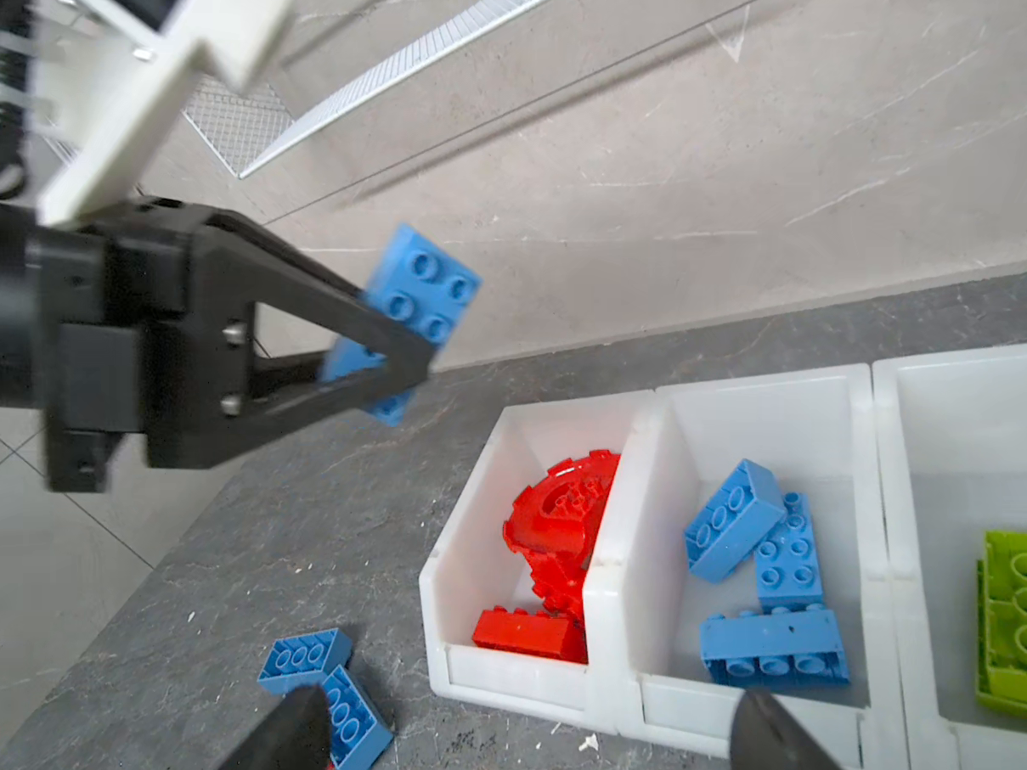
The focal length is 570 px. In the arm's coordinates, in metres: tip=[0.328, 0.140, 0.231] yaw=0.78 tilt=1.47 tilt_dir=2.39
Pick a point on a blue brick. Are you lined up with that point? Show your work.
Blue brick: pixel (425, 291)
Going straight down, the gripper lands: below the picture
Offset right in the picture: about -0.029 m
Offset up in the picture: about 0.137 m
Picture right, in the arm's axes = (cos(yaw), sin(yaw)) = (cos(0.78), sin(0.78)) = (0.711, 0.703)
Picture up, in the arm's axes = (-sin(yaw), cos(yaw)) = (-0.703, 0.711)
Move = offset right * picture right + offset up * picture up = -0.029 * (0.711, 0.703) + 0.137 * (-0.703, 0.711) = (-0.117, 0.077) m
Target = tip + move = (0.328, 0.140) + (-0.117, 0.077) = (0.211, 0.217) m
Distance to move = sqrt((-0.117)^2 + 0.077^2) = 0.140 m
Lined up (within 0.02 m)? 0.140 >= 0.02, so no
